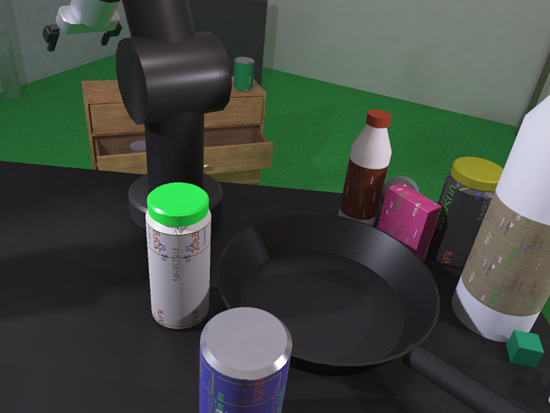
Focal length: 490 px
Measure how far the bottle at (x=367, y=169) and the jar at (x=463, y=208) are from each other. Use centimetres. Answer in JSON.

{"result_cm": 13}

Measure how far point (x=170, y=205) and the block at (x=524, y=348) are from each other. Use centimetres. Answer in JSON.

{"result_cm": 38}

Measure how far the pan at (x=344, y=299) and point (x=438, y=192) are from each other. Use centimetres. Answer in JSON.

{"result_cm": 215}

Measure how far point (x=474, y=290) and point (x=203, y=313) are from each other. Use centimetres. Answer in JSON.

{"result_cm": 29}

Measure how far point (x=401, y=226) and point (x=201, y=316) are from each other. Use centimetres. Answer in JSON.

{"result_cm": 28}

